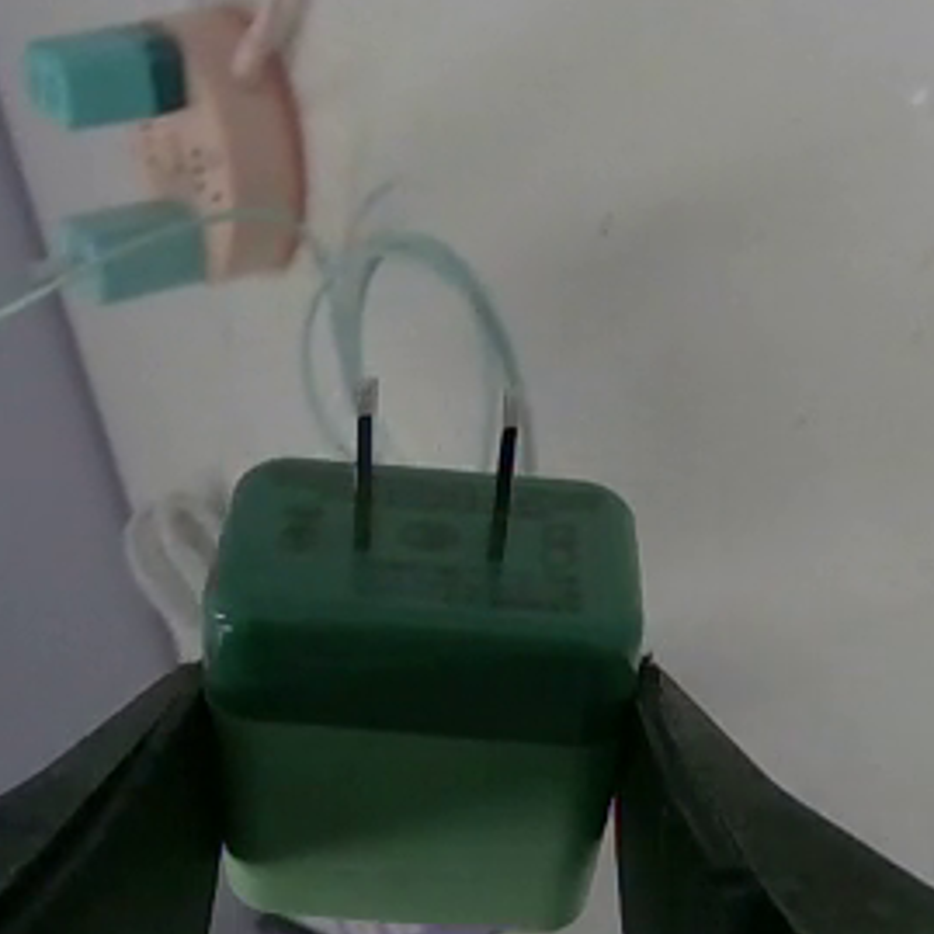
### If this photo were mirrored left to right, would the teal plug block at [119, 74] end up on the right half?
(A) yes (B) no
A

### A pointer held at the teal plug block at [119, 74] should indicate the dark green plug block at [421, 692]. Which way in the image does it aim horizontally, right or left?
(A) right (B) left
A

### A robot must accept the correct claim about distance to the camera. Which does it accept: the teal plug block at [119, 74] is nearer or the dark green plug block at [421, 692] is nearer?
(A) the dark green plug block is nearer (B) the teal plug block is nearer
A

